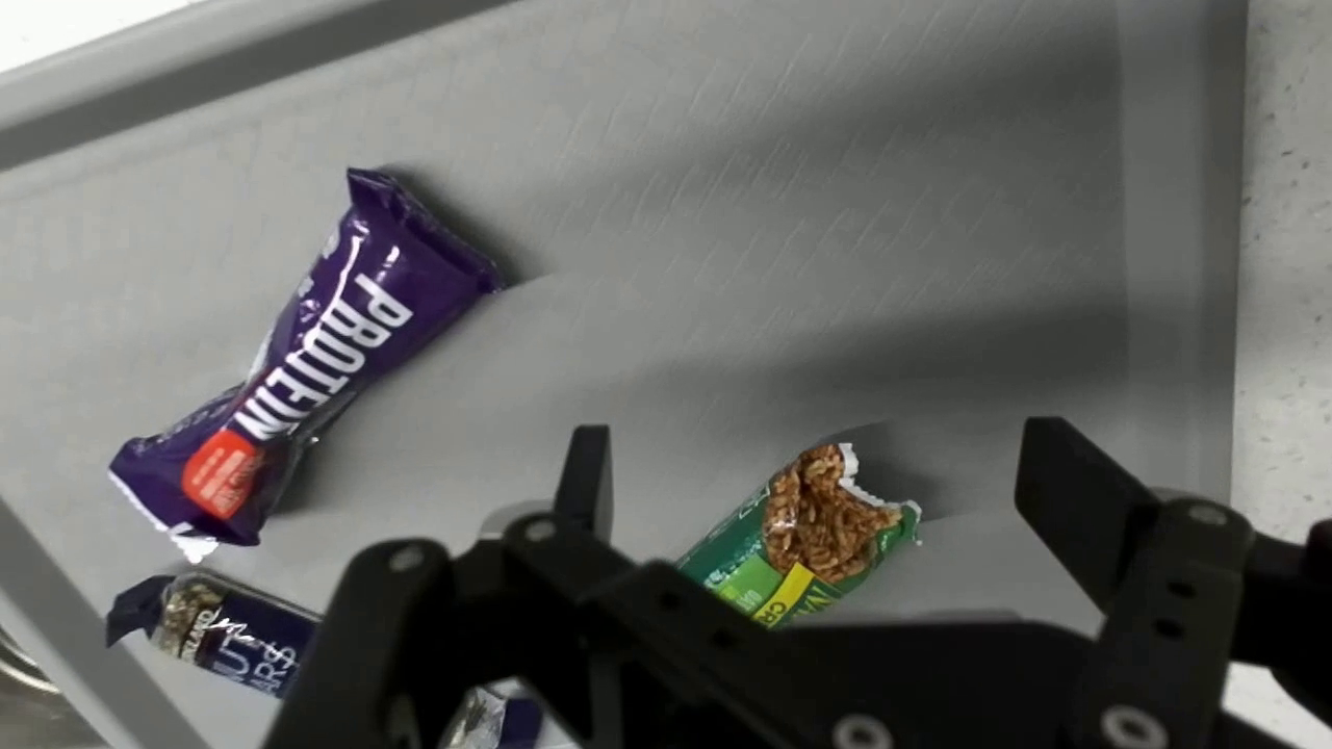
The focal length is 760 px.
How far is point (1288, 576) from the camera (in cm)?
10.8
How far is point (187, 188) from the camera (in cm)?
21.4
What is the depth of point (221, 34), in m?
0.180
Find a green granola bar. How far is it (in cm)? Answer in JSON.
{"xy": [735, 566], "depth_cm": 23.8}
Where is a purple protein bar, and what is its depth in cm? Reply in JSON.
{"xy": [323, 350], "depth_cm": 20.5}
